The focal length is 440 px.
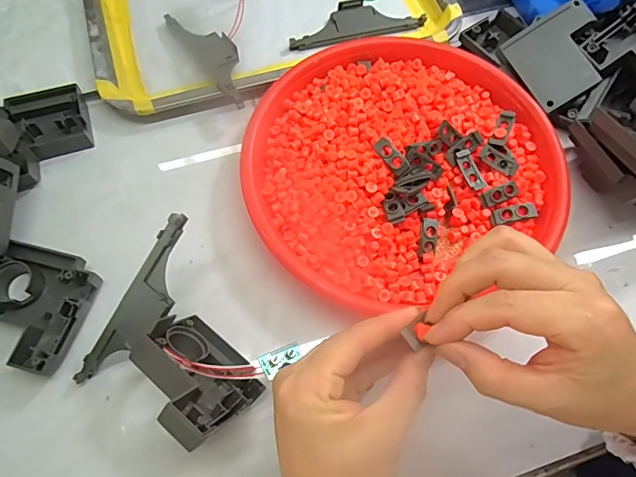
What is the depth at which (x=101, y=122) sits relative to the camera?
15.50 inches

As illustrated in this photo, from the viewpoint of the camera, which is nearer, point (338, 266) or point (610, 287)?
point (338, 266)

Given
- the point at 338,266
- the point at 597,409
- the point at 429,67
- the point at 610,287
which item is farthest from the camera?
the point at 429,67

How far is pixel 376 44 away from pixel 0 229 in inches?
13.46

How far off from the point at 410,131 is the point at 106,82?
0.271 meters

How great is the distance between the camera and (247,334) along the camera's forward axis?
32.2cm

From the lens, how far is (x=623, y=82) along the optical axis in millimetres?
386

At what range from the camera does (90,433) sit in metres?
0.293

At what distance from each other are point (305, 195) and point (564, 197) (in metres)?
0.203

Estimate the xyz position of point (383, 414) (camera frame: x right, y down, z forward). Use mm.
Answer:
(30, 81, 202)

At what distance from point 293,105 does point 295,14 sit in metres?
0.129

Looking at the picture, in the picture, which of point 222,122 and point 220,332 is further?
point 222,122

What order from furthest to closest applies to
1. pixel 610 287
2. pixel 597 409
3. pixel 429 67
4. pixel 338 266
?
pixel 429 67 → pixel 610 287 → pixel 338 266 → pixel 597 409

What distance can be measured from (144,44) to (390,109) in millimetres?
247

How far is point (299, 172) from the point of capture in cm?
35.1

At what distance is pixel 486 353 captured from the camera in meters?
0.202

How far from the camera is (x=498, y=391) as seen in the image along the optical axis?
19.7 centimetres

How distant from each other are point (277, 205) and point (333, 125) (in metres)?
0.083

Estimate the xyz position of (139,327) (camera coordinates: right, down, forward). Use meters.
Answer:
(-0.114, 0.057, 0.278)

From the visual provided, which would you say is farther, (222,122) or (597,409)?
(222,122)

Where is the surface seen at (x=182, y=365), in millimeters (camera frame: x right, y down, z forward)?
(-84, 79, 270)

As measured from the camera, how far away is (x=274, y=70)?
0.413 metres

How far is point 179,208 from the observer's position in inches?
14.39
